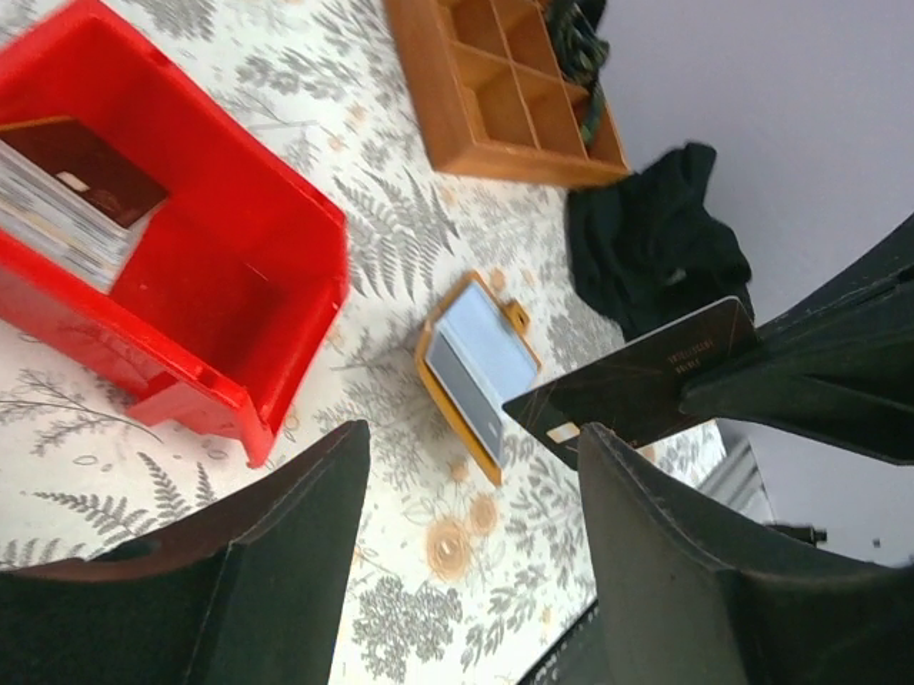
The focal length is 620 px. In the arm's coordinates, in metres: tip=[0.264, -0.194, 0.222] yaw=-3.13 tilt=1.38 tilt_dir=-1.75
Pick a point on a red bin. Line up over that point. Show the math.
Red bin: at (209, 324)
Where the gripper would land: (153, 520)
Error right in the image ≈ 0.005 m
Error up in the image ≈ 0.102 m
Image right, in the arm's axes = (cos(yaw), sin(yaw)) = (cos(-3.13), sin(-3.13)) = (-1.000, -0.012)
Image up, in the arm's axes = (-sin(yaw), cos(yaw)) = (0.012, -1.000)
Move = error right × image right + error up × image up = 0.005 × (-1.000, -0.012) + 0.102 × (0.012, -1.000) = (-0.004, -0.102) m
New position = tip + move = (0.264, -0.194) + (-0.004, -0.102) = (0.260, -0.296) m
Distance to move = √((-0.004)² + (-0.102)²) = 0.102 m
Lined up before the move (within 0.02 m)? 0.102 ≥ 0.02, so no
